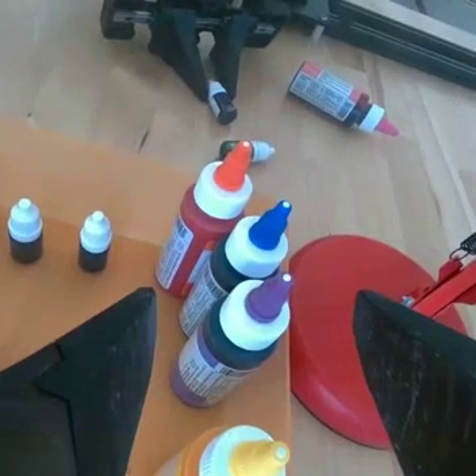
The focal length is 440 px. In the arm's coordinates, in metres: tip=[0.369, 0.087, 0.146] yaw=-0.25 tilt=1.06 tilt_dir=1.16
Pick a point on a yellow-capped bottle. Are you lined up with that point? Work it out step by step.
Yellow-capped bottle: pixel (229, 461)
Spot straight below the gripper: (148, 460)
Error right in the image ≈ 0.012 m
Error up in the image ≈ -0.020 m
Image right, in the arm's axes = (cos(yaw), sin(yaw)) = (cos(-0.25), sin(-0.25)) = (0.969, -0.247)
Image up, in the arm's axes = (-sin(yaw), cos(yaw)) = (0.247, 0.969)
Move = error right · image right + error up · image up = 0.012 · (0.969, -0.247) + (-0.020) · (0.247, 0.969) = (0.007, -0.022) m
Target = tip + move = (0.369, 0.087) + (0.007, -0.022) = (0.376, 0.065) m
Length of the move = √(0.007² + (-0.022)²) = 0.023 m
Lined up (within 0.02 m)? 0.023 ≥ 0.02, so no
